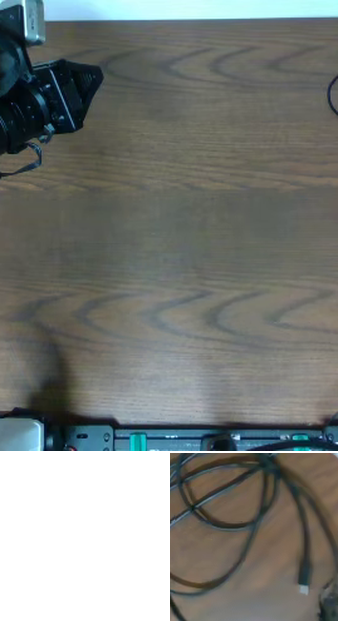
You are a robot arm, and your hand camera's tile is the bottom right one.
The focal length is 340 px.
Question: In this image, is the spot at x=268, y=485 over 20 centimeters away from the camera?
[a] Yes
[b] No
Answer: a

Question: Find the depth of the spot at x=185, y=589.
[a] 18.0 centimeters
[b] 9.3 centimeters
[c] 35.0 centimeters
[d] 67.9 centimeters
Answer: c

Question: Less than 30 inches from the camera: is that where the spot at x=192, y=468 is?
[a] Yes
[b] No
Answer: a

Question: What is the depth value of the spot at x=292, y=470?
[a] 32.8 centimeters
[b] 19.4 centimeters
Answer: a

